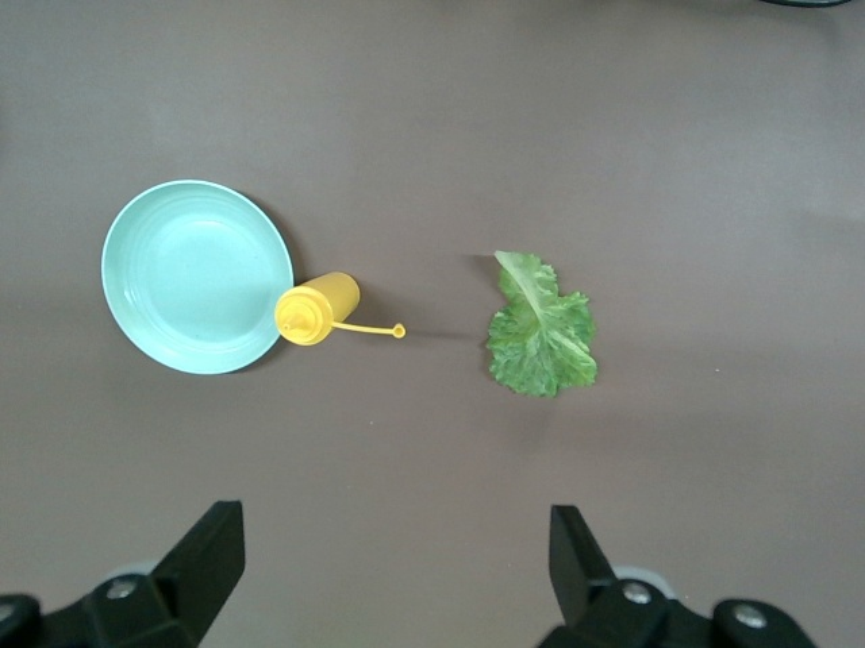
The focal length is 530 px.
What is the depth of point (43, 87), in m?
0.520
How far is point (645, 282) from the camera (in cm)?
54.2
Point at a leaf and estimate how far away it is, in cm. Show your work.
Pixel: (542, 334)
Edges: (538, 394), (550, 267)
Size in pixels = sqrt((550 - 538)^2 + (394 - 267)^2) = 128 px
True size ≈ 13.6 cm
Depth = focal length * true size / size in pixels = 530 * 13.6 / 128 = 56.3 cm
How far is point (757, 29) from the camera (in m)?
0.491
